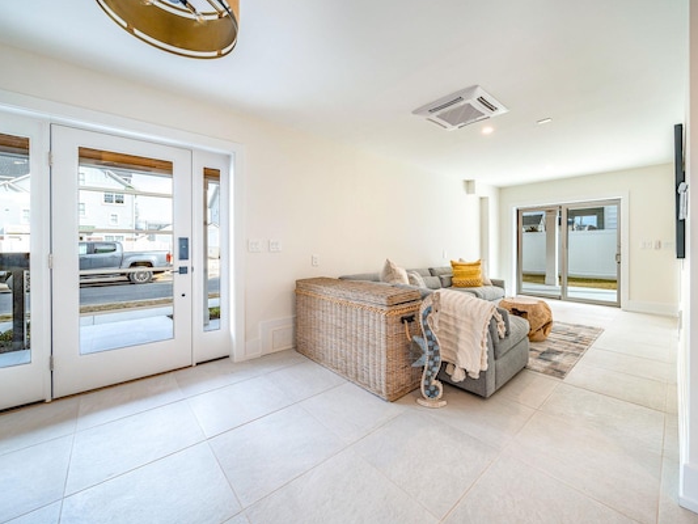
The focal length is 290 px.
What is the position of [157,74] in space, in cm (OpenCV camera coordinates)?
(-147, -145, 227)

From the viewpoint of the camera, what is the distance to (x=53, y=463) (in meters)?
1.62

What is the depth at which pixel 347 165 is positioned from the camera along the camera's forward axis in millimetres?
3815

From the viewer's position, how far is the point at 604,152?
158 inches

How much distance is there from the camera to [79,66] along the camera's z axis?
2.19 meters

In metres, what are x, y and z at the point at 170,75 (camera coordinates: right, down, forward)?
(-1.38, -1.45, 2.28)

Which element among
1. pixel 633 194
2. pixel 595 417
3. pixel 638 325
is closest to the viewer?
pixel 595 417

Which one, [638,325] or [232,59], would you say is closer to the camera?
[232,59]

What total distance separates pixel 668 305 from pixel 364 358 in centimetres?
556

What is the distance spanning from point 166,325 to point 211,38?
7.95 feet

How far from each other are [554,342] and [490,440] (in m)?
2.29

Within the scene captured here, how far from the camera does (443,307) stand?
7.50 feet

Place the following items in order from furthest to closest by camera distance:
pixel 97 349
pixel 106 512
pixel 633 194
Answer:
pixel 633 194 → pixel 97 349 → pixel 106 512

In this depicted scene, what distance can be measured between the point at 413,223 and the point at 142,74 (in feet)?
12.4

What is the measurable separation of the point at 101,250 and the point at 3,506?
1.68m

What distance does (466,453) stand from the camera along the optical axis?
1.63 metres

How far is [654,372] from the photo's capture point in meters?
2.57

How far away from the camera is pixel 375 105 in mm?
2728

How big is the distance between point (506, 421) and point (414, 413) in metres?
0.60

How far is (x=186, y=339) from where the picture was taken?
9.30 ft

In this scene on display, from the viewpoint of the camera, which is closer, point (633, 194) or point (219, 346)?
point (219, 346)

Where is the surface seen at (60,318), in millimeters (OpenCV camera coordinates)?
(-2198, 437, 2275)

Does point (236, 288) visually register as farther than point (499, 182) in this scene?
No
